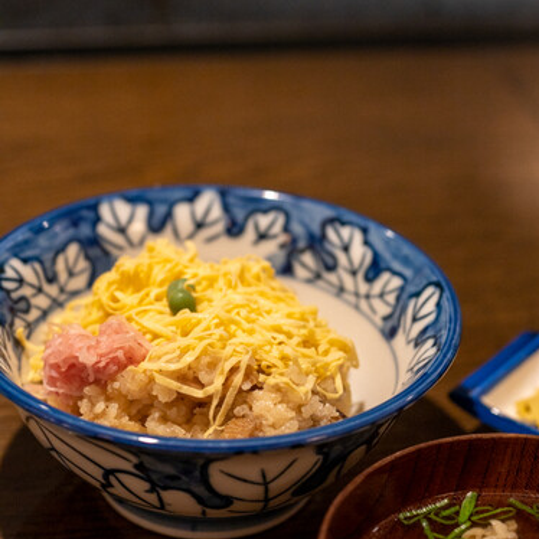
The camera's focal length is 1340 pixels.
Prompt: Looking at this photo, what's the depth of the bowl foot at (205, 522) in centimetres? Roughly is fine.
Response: Roughly 43 centimetres from the viewpoint.

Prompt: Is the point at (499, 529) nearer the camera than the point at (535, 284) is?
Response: yes

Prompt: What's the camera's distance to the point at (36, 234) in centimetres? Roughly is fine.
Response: 49 centimetres or so.

